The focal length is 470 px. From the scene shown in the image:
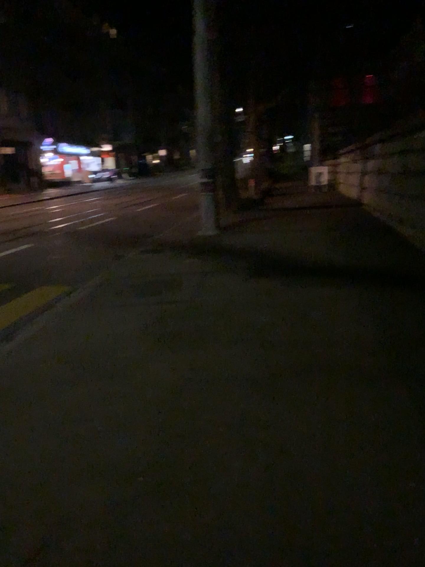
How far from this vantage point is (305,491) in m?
2.31

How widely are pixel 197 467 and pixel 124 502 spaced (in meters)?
0.44

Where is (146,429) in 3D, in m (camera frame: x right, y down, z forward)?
(-0.42, 0.97, 3.01)

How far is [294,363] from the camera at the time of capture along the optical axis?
150 inches

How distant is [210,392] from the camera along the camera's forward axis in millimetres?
3453

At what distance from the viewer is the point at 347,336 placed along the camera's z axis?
4309 millimetres

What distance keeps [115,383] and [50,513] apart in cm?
150

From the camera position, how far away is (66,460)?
2.74 m

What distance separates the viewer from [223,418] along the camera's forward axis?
3.06 m

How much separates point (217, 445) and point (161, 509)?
594 millimetres

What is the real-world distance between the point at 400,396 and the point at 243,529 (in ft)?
5.26

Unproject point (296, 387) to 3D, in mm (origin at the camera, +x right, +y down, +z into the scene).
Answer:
(613, 795, 3398)

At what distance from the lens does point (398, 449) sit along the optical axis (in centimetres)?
260

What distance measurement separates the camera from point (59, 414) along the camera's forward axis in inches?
131

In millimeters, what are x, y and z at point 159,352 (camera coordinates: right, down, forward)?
(-477, 685, 4309)

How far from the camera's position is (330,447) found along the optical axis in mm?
2652
